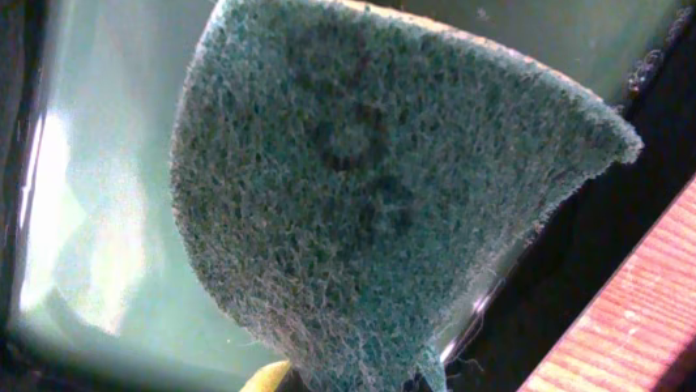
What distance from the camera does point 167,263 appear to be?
16.3cm

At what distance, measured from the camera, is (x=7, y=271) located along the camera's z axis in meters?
0.157

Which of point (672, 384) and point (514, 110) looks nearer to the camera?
point (514, 110)

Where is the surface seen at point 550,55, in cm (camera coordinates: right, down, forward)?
(6.5, -4.5, 13.7)

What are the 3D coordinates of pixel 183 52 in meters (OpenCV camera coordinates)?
(-0.051, -0.045, 0.134)

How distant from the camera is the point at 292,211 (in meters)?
0.065

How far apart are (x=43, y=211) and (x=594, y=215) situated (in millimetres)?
196

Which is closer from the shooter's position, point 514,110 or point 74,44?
point 514,110

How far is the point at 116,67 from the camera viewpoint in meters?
0.135

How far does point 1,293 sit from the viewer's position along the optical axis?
0.519ft

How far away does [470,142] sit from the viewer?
61 mm

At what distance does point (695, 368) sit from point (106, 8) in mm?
286

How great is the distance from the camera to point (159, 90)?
5.45 inches

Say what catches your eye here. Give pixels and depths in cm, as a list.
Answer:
- green scouring sponge (363, 197): 6.3 cm

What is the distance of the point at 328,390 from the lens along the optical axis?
0.224ft

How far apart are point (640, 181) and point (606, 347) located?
0.097 m

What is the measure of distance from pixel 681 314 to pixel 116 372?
0.252 metres

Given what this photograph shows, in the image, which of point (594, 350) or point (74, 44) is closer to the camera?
point (74, 44)
